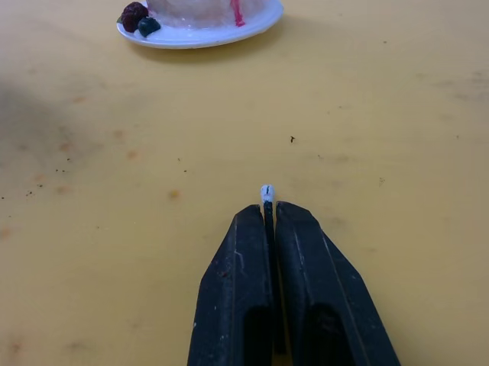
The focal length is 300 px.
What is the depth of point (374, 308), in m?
0.061
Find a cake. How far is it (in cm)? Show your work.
Pixel: (172, 13)
Endpoints: (150, 14), (256, 14)
Size in pixels = 256 - 150 = 106 px
True size ~ 7.3 cm
Distance = focal length * true size / size in pixels = 300 * 7.3 / 106 = 20.7 cm
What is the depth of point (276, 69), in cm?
18.1
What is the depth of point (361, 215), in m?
0.107
